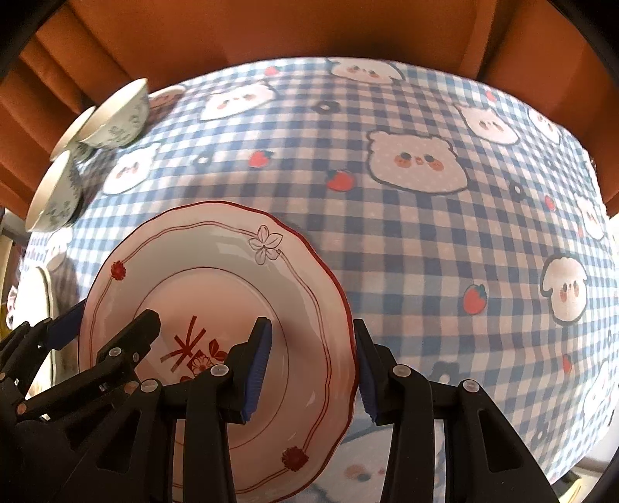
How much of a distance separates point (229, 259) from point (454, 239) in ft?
0.543

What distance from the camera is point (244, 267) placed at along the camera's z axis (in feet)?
0.423

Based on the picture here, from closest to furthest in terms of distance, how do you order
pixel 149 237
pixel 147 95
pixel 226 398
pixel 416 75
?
pixel 226 398 < pixel 149 237 < pixel 147 95 < pixel 416 75

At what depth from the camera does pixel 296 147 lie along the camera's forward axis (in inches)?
8.00

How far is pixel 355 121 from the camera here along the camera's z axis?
211mm

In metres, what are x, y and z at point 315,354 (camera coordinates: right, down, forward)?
(0.003, 0.040, 0.103)

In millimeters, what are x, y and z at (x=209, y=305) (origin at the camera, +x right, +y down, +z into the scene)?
(-59, 24, 133)

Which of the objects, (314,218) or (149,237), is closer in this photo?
(149,237)

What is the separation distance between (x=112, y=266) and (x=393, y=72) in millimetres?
390

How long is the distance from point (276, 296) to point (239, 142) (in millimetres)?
177

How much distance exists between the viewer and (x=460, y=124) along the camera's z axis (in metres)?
0.205

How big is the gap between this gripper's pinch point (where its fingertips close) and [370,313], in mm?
47

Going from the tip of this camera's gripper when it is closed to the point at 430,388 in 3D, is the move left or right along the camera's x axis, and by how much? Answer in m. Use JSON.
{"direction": "right", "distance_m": 0.039}

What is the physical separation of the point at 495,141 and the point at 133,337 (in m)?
0.392

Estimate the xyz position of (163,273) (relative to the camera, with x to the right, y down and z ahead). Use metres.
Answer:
(-0.093, 0.005, 0.134)

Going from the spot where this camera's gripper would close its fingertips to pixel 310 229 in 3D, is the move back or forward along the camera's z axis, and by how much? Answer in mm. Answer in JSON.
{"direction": "forward", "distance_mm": 46}

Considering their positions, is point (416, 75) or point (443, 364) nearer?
point (443, 364)

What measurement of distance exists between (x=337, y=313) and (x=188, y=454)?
8.0cm

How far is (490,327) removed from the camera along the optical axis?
0.459ft

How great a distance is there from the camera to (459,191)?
17.7 centimetres

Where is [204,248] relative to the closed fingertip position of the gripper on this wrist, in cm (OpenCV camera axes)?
(-6.2, -4.7, 0.3)

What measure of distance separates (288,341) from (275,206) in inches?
4.34

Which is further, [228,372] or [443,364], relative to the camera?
[443,364]

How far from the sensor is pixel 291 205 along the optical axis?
0.601 feet

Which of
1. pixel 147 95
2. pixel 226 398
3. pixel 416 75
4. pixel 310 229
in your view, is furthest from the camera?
pixel 416 75

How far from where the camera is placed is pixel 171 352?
0.422 ft

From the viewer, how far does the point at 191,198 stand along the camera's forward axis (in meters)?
0.196
